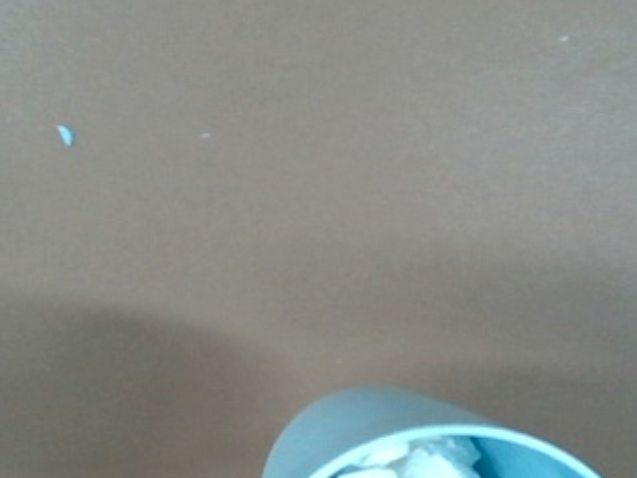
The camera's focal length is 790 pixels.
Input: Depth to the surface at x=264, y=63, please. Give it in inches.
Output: 11.2
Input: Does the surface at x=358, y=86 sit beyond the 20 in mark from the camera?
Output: no
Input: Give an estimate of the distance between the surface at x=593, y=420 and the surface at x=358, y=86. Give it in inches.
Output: 6.3
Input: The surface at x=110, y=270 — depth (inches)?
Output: 11.3
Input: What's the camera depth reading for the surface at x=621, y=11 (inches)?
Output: 11.6
